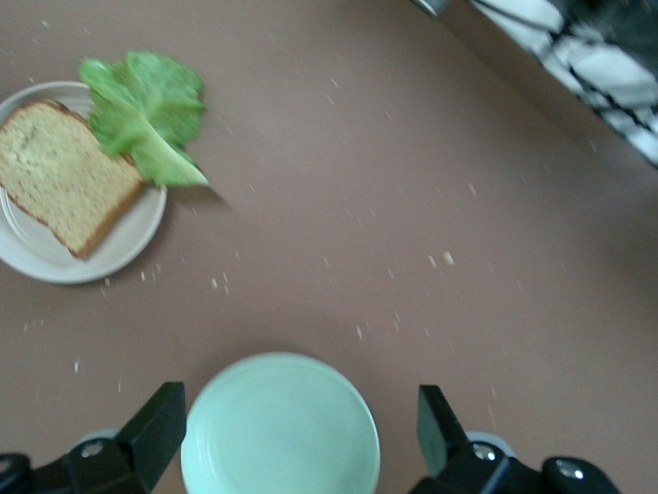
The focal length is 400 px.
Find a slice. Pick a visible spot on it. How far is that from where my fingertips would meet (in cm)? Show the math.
Where the fingertips would meet: at (305, 393), depth ≈ 16.4 cm
Slice: at (76, 189), depth ≈ 39.6 cm
Forward = object depth - fingertip depth = 39.6 - 16.4 = 23.2 cm
Right of the fingertips ≈ -24.5 cm
Down from the fingertips ≈ -11.9 cm
Straight-line distance = √(forward² + right² + down²) = √(23.2² + (-24.5)² + (-11.9)²) = 35.8 cm
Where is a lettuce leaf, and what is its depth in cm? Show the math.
Pixel: (149, 107)
Opposite edges: (141, 51), (144, 178)
Size in pixels = √((144 - 141)² + (178 - 51)²) = 127 px
Actual size ≈ 13.4 cm
Depth = focal length · actual size / size in pixels = 400 · 13.4 / 127 = 42.2 cm
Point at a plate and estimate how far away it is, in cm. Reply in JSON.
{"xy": [280, 424], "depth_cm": 41.4}
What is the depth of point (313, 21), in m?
0.425
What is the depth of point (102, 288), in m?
0.419
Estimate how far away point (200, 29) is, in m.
0.425
